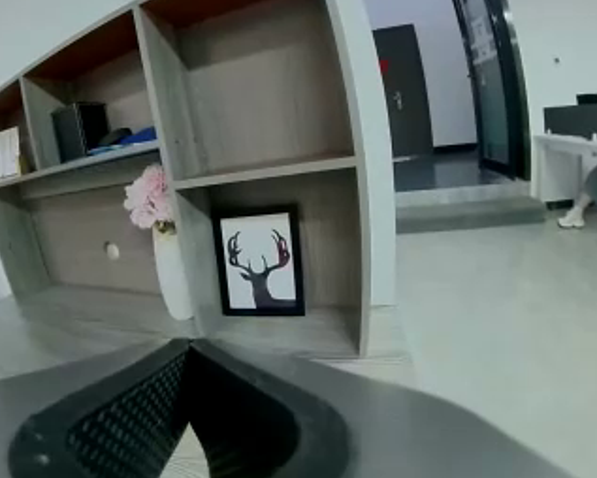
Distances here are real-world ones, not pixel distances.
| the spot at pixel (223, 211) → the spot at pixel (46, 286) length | 64.7 centimeters |
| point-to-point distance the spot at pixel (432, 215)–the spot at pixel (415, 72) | 183.3 centimeters |
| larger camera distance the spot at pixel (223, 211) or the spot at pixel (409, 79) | The spot at pixel (409, 79) |
